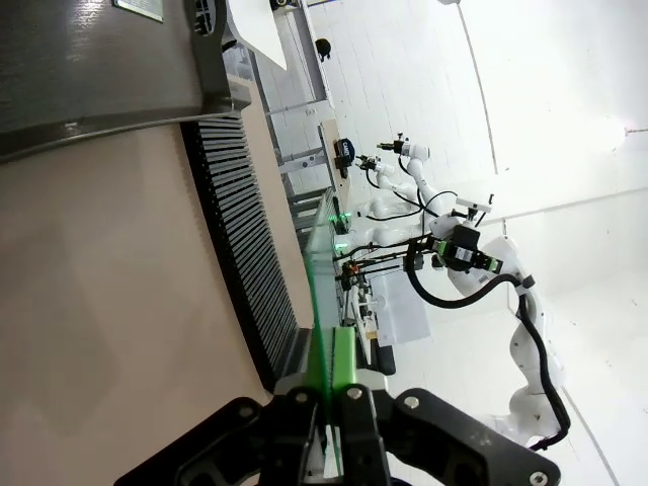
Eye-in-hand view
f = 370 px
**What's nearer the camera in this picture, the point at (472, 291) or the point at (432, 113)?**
the point at (472, 291)

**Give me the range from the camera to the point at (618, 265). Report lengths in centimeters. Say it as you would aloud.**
four hundred eleven centimetres

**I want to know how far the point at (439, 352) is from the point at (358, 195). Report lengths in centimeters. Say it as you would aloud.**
two hundred nine centimetres

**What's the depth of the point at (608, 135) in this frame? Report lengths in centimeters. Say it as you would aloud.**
two hundred sixty-four centimetres

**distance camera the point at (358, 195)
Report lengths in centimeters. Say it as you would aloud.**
three hundred fifty-two centimetres

